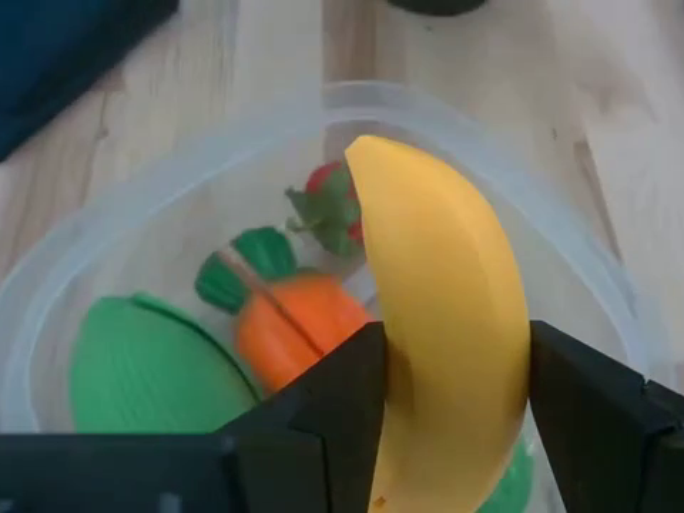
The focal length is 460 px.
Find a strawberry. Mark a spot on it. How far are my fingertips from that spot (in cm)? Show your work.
Where the fingertips would meet: pixel (456, 337), depth ≈ 10.9 cm
Strawberry: pixel (328, 200), depth ≈ 15.7 cm
Forward = object depth - fingertip depth = 15.7 - 10.9 = 4.8 cm
Right of the fingertips ≈ -3.9 cm
Down from the fingertips ≈ -3.8 cm
Distance = √(forward² + right² + down²) = √(4.8² + (-3.9)² + (-3.8)²) = 7.3 cm
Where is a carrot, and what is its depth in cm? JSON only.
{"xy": [304, 328], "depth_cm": 13.4}
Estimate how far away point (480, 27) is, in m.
0.259
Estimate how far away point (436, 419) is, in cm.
9.5
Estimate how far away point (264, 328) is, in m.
0.135
